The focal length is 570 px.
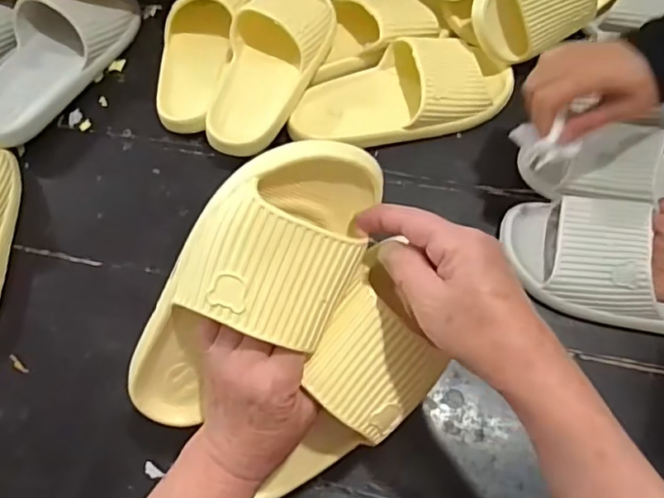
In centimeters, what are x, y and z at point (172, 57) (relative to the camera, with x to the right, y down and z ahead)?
(-19.1, -23.0, 66.0)

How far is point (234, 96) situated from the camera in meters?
0.606

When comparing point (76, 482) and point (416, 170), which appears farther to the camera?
point (416, 170)

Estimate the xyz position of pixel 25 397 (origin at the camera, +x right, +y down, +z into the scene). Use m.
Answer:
(-0.278, 0.133, 0.524)

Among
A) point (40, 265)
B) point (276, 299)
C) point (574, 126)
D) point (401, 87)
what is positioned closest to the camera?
point (276, 299)

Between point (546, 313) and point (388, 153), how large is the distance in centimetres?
23.7

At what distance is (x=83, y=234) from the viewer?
1.930 feet

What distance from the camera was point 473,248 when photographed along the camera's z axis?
30.5 cm

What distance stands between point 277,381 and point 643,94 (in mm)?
363

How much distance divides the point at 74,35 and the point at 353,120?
0.341 m

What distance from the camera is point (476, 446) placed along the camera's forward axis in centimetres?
49.9

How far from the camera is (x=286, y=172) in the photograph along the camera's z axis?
33.4 cm

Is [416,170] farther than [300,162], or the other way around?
[416,170]

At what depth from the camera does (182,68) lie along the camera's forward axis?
659 mm

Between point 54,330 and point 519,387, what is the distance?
44.9 cm

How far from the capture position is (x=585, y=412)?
282 millimetres

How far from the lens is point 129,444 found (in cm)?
52.2

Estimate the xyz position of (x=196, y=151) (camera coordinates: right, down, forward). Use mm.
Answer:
(-151, -110, 623)

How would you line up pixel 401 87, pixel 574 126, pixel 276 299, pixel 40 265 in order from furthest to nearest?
1. pixel 401 87
2. pixel 40 265
3. pixel 574 126
4. pixel 276 299

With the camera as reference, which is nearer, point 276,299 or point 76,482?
point 276,299

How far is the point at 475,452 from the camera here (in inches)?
19.62

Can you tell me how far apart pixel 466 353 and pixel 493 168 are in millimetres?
365

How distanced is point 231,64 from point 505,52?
0.311 m
